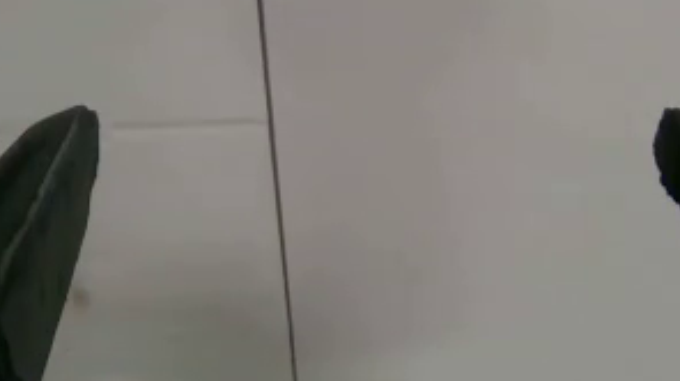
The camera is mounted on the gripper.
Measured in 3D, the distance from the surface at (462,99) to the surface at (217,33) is 146 mm.
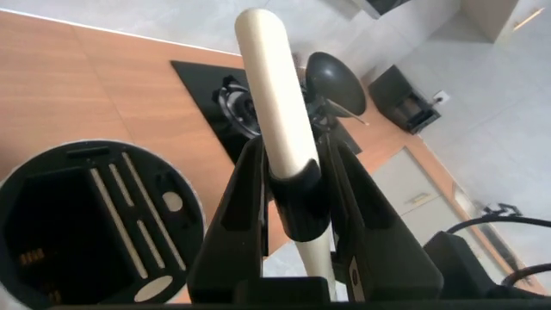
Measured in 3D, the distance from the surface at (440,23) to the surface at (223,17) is 1488 mm.
